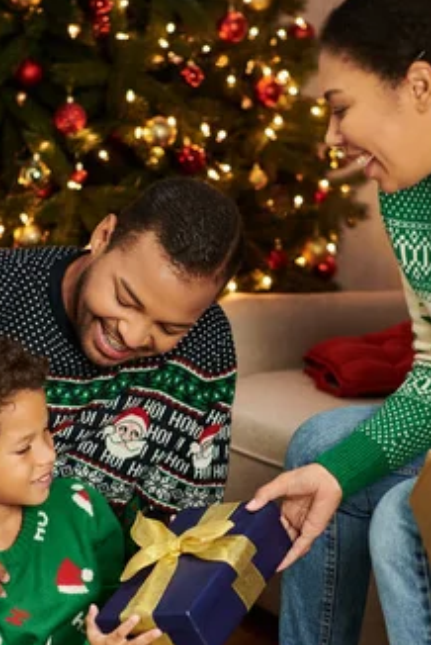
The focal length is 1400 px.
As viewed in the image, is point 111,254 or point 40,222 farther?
point 40,222

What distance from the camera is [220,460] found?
7.56ft

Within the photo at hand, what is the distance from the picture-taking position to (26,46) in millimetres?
3861

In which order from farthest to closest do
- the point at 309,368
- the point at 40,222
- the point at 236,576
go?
the point at 40,222 → the point at 309,368 → the point at 236,576

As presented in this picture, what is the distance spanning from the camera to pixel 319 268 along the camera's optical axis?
4369 mm

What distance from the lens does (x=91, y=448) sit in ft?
7.33

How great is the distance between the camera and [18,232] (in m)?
3.84

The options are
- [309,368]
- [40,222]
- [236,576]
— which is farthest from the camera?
[40,222]

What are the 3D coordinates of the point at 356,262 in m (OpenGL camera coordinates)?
(0.48, 0.20, -4.75)

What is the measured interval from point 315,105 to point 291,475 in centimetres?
243

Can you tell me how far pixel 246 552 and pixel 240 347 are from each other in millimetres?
1575

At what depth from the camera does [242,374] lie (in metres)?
3.38

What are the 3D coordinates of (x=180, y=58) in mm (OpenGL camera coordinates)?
(-98, 749, -4016)

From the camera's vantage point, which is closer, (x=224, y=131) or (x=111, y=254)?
(x=111, y=254)

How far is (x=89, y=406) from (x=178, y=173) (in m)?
1.90

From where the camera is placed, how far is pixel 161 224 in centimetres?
206

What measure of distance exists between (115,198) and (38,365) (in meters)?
1.90

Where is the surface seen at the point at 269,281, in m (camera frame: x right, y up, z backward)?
(0.16, 0.12, -4.15)

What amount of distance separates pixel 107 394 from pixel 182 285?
0.31 m

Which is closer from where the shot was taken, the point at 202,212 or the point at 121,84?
the point at 202,212

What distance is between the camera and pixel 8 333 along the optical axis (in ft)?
7.20

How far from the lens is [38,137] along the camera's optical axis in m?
3.85

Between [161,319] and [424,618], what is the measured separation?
1.87 ft
